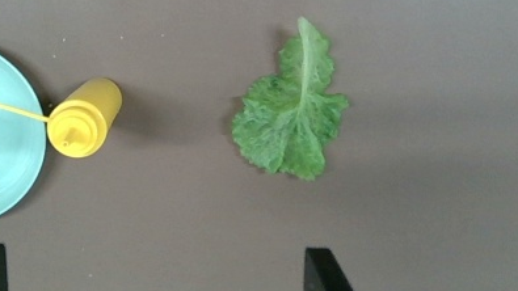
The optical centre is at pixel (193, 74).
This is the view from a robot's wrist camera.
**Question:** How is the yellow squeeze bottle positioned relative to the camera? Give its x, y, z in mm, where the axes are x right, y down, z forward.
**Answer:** [-86, 34, 396]

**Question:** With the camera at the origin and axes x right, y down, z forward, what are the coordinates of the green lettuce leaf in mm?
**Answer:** [105, 36, 530]

